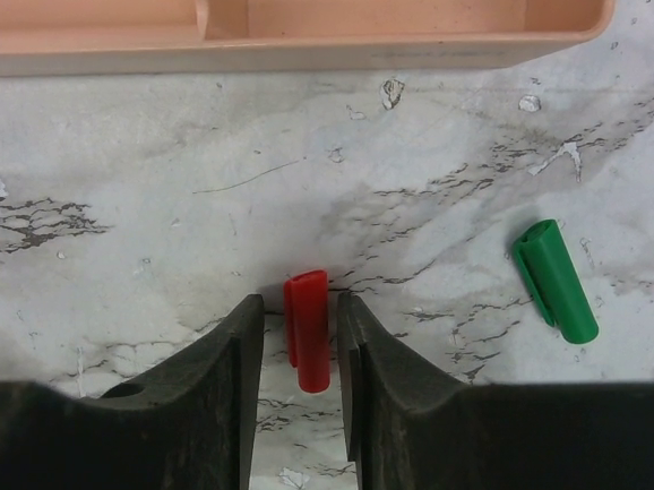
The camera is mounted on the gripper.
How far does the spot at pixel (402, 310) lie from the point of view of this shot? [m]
0.152 m

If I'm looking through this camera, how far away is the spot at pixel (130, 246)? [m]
0.148 m

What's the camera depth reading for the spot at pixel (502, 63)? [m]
0.123 m

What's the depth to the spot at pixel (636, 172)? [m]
0.138 m

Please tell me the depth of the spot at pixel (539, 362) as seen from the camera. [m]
0.155 m

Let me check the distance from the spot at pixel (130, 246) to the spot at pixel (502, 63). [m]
0.128 m

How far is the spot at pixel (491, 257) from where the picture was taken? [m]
0.146 m

